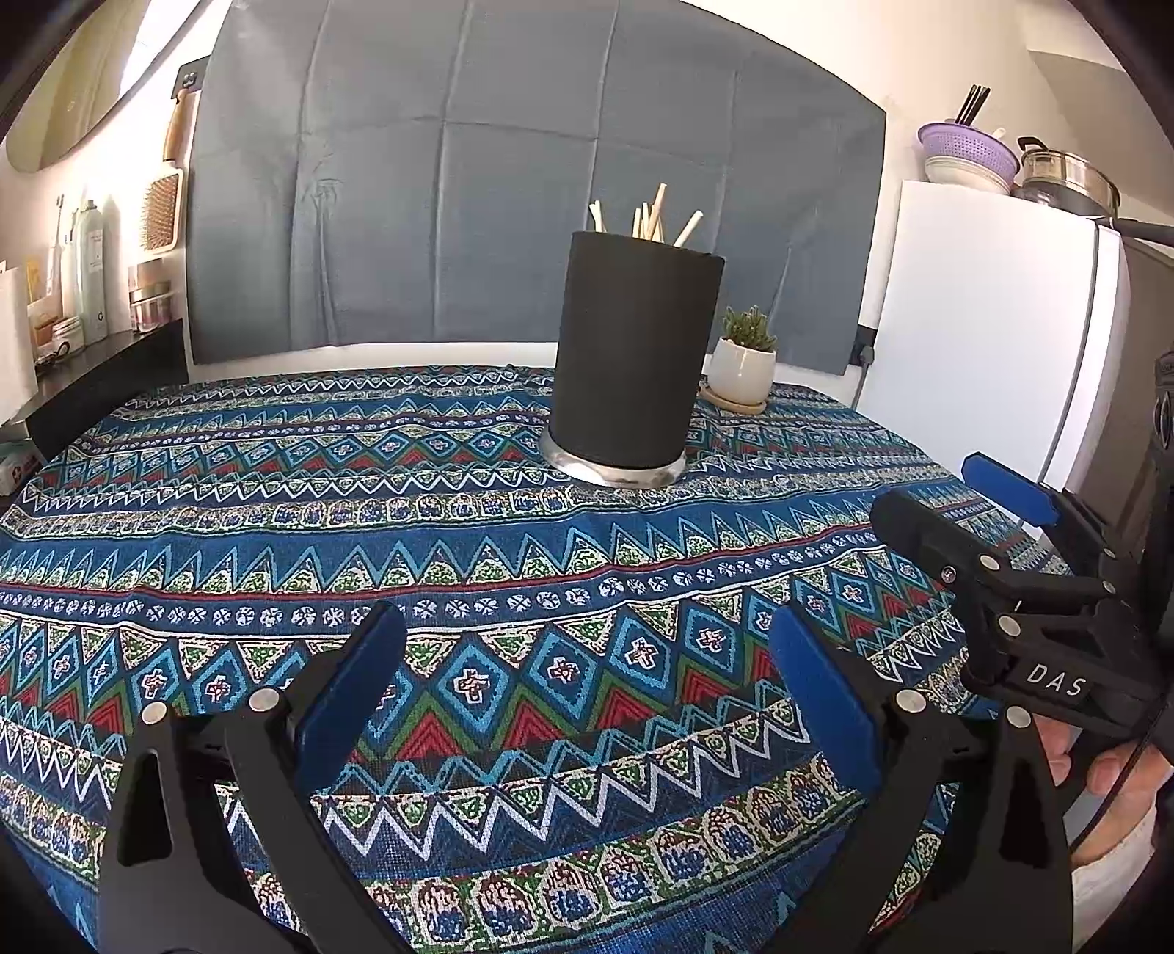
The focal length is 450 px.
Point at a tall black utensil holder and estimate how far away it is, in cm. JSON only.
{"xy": [633, 368], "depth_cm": 27.7}
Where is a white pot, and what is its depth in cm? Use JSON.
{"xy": [745, 364], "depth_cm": 47.6}
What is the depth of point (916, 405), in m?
0.716
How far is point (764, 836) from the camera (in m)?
0.109
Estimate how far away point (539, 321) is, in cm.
60.5
